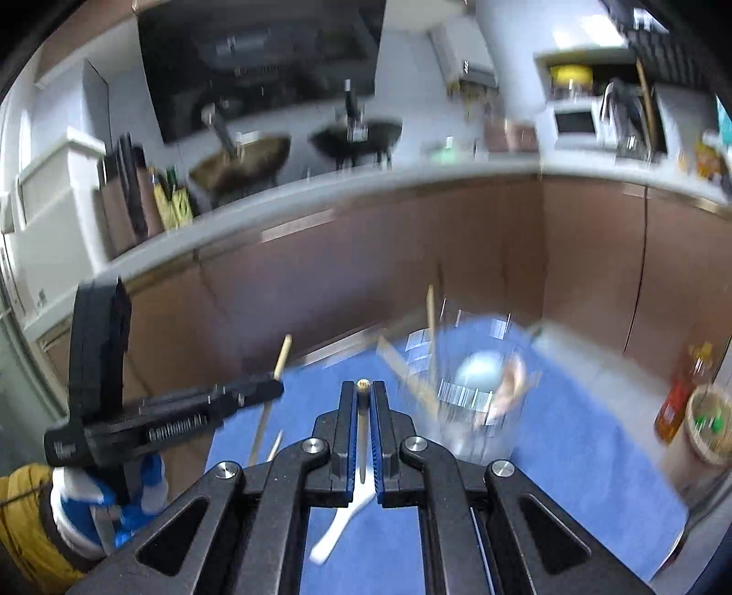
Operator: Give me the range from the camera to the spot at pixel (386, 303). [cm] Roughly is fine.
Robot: 71 cm
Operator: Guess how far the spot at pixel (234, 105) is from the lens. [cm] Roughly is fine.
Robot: 75 cm
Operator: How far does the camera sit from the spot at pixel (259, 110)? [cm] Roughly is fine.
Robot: 81 cm
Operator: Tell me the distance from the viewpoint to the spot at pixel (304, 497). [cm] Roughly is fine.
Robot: 7 cm
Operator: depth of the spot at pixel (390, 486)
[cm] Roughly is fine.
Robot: 7 cm
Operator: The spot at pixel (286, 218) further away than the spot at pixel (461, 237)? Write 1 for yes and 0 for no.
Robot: 0
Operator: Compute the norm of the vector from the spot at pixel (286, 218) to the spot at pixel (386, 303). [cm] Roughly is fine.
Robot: 32 cm
